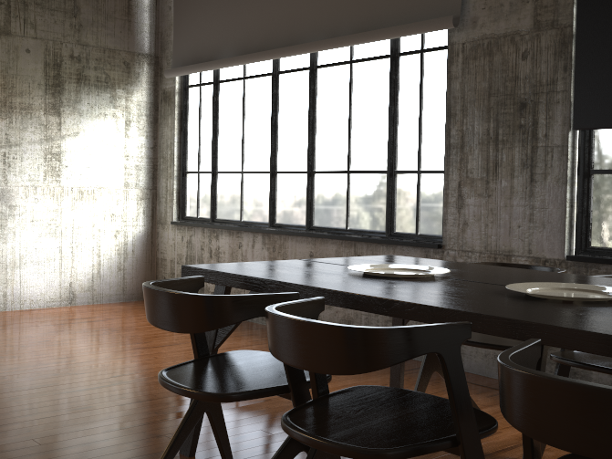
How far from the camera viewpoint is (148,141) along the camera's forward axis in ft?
33.0

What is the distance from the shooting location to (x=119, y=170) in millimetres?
9829

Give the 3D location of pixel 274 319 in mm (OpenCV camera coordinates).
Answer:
(-110, 313, 2819)

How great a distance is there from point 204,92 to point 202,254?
1.89m

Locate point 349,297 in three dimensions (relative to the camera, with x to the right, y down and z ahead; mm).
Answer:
(180, 281, 3329)

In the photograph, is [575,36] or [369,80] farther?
[369,80]

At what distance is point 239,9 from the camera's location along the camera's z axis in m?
8.71

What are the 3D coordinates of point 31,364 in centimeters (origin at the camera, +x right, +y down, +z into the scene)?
(-215, 106, 641)

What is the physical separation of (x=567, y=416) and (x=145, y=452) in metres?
2.97

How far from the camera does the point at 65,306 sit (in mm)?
9479

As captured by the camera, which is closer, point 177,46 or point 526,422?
point 526,422

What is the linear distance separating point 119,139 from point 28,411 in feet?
17.1

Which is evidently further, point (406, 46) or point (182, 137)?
point (182, 137)

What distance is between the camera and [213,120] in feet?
30.5

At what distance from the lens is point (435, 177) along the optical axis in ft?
22.3

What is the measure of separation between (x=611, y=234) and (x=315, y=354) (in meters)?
3.60

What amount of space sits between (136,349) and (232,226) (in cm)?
217

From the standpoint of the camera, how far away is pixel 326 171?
7.85 m

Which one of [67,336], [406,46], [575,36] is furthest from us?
[67,336]

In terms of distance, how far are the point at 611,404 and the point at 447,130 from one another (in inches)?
194

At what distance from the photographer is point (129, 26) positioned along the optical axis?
981cm

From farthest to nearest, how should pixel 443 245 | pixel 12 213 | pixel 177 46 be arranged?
pixel 177 46 > pixel 12 213 > pixel 443 245

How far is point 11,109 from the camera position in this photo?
896cm
